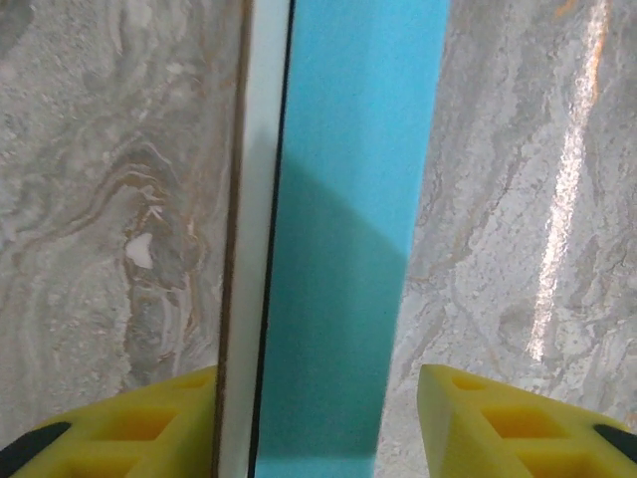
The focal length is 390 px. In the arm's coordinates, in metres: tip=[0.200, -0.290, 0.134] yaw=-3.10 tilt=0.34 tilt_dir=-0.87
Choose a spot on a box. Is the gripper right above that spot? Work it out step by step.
Box: at (348, 199)
Where the gripper would land: (328, 386)
Gap right in the picture ≈ 0.006 m
Gap up in the picture ≈ 0.045 m
Picture right, in the arm's axes = (cos(yaw), sin(yaw)) = (cos(-3.10), sin(-3.10)) = (-0.999, -0.042)
Picture up, in the arm's axes = (-sin(yaw), cos(yaw)) = (0.042, -0.999)
Move = gap right × picture right + gap up × picture up = 0.006 × (-0.999, -0.042) + 0.045 × (0.042, -0.999) = (-0.004, -0.045) m
Goal = tip + move = (0.200, -0.290) + (-0.004, -0.045) = (0.196, -0.335) m
Length of the move = √((-0.004)² + (-0.045)²) = 0.045 m
Lined up (within 0.02 m)? 0.045 ≥ 0.02, so no
